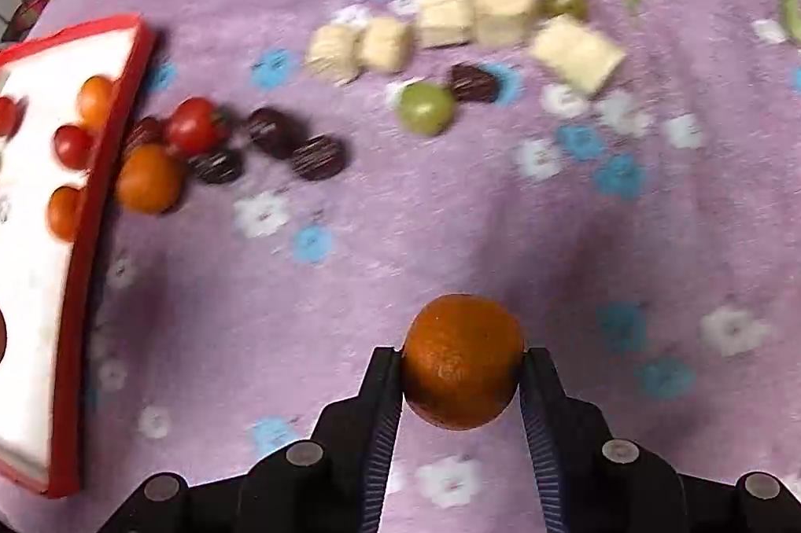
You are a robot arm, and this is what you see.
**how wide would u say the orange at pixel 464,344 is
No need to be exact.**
approximately 0.03 m

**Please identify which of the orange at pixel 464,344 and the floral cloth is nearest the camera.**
the orange

